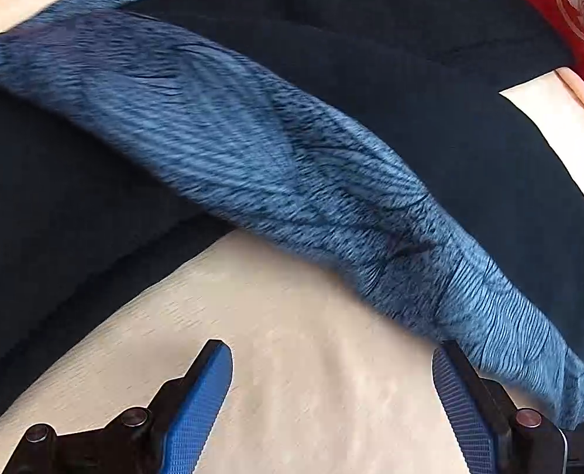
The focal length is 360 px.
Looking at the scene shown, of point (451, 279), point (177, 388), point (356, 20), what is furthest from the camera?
point (356, 20)

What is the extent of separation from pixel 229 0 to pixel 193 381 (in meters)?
0.184

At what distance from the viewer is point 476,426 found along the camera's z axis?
6.9 centimetres

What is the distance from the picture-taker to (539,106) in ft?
0.687

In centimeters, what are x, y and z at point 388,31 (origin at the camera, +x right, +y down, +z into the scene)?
(5.4, -12.2, 18.2)

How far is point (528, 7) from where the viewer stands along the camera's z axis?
0.248 meters

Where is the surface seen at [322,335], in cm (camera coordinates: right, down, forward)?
(1.2, 3.9, 13.7)

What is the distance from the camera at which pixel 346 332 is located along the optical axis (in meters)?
0.138

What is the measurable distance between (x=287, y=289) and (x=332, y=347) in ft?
0.095

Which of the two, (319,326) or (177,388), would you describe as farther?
(319,326)

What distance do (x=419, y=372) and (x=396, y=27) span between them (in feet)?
0.629

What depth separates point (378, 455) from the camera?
5.10 inches

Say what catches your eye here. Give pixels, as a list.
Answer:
- peach cloth (317, 437)
- blue patterned band (269, 178)
- dark pants (387, 98)

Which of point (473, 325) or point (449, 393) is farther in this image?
point (473, 325)

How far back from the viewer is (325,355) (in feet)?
0.442

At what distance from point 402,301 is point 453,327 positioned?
24mm

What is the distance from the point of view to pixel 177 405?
0.077 m

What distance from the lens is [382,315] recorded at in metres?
0.143
